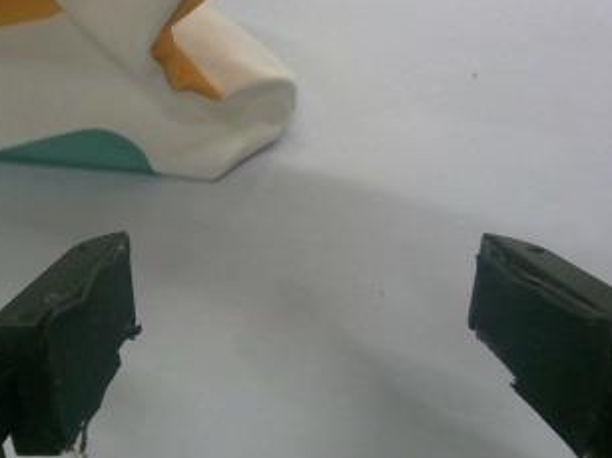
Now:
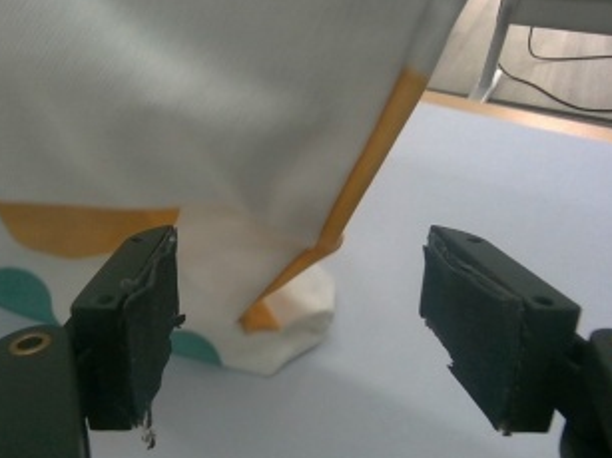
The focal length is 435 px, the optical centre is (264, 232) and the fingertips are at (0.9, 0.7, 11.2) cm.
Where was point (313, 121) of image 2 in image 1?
out of view
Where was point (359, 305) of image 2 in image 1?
[327, 98]
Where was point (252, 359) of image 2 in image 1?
[190, 160]
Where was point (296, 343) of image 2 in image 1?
[248, 136]
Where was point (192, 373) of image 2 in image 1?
[114, 188]
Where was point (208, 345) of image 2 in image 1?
[131, 147]
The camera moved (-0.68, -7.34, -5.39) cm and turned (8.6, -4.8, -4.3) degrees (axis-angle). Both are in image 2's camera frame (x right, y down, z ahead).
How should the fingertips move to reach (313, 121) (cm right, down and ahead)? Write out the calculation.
In image 1: out of view, so can't triangulate
Depth ≈ 12.5 cm
Right of the camera = (x - centre x) × depth / focal length = (313 - 264) × 12.5 / 435 = 1.4 cm
Down from the camera = (y - centre y) × depth / focal length = (121 - 232) × 12.5 / 435 = -3.2 cm
Offset = (right, down, depth) - fingertips = (1.4, -3.2, 12.5) - (0.9, 0.7, 11.2) = (0.5, -3.9, 1.3) cm
Is that point where the fingertips would close? no
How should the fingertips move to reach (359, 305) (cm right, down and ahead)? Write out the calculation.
In image 1: (327, 98)
Lens distortion: small
Without the rotation = (327, 98) rotated by (-8.6, 4.8, 4.3) degrees = (369, 172)
Parallax in y = 172 - 305 = -133 px
Pixels from centre = 172 - 232 = -60 px
Depth = (focal length × move down - pixels from centre × move ahead) / parallax = (435 × (-7.34) - (-60) × (-5.39)) / (-133) = (-3192.9 - 323.4) / (-133) = -3516.3 / (-133) = 26.4 cm
Right of the camera = (x - centre x) × depth / focal length = (359 - 264) × 26.4 / 435 = 5.8 cm
Down from the camera = (y - centre y) × depth / focal length = (305 - 232) × 26.4 / 435 = 4.4 cm
Offset = (right, down, depth) - fingertips = (5.8, 4.4, 26.4) - (0.9, 0.7, 11.2) = (4.9, 3.7, 15.2) cm
Is that point where the fingertips would close? no
